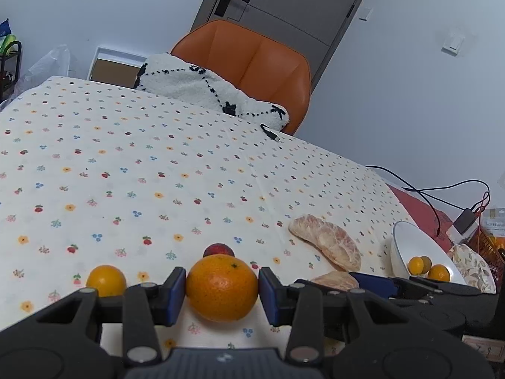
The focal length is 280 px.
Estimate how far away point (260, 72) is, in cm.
85.4
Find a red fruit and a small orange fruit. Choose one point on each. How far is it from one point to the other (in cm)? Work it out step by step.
Red fruit: at (219, 247), depth: about 19.8 cm
Small orange fruit: at (438, 272), depth: about 29.8 cm
Gap in the image plane: about 31.5 cm
Depth gap = 29.8 - 19.8 = 10.0 cm
Straight-line distance = sqrt(gap in the image plane^2 + depth gap^2) = sqrt(31.5^2 + 10.0^2) = 33.0 cm
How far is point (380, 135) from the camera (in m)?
1.16
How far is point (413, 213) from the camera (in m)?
0.54
